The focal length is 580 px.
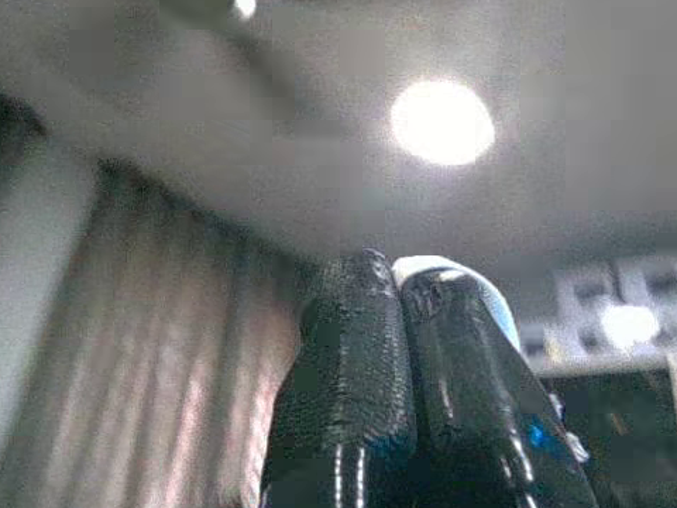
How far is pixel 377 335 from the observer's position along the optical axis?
68 mm

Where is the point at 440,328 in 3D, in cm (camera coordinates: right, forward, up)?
(1.3, 7.1, -0.9)

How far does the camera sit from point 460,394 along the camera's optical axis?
0.063m

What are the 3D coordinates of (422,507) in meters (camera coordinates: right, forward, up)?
(0.009, 0.060, -0.026)

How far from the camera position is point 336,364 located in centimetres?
6.4

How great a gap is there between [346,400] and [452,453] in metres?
0.012

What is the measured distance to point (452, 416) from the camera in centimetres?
6.1

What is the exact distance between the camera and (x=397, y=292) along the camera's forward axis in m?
0.081

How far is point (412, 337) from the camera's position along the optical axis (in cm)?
7.2

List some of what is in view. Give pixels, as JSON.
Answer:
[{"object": "lamp", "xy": [442, 122]}]

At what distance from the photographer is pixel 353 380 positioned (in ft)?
0.203

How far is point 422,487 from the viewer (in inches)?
2.37
